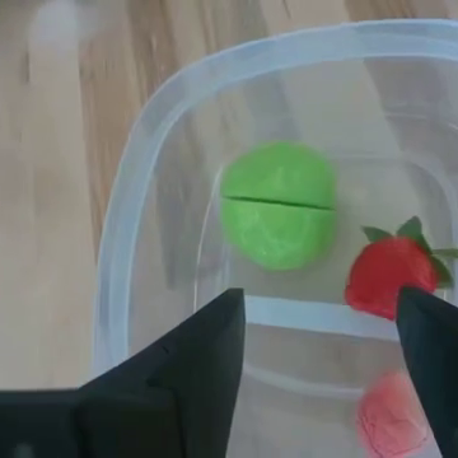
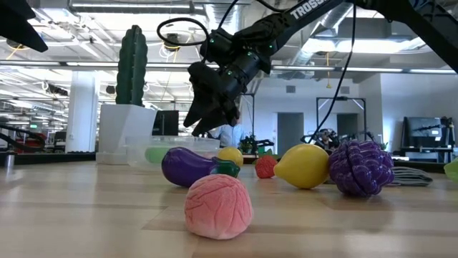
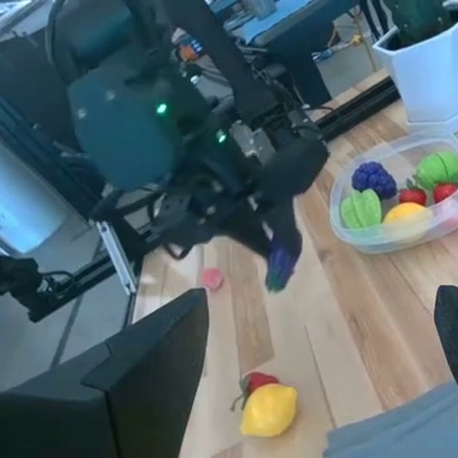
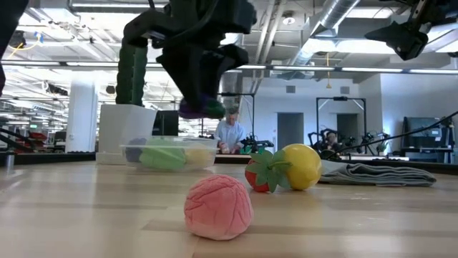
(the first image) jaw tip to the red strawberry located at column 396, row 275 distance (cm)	4.8
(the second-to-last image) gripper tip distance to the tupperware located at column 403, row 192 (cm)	40.1
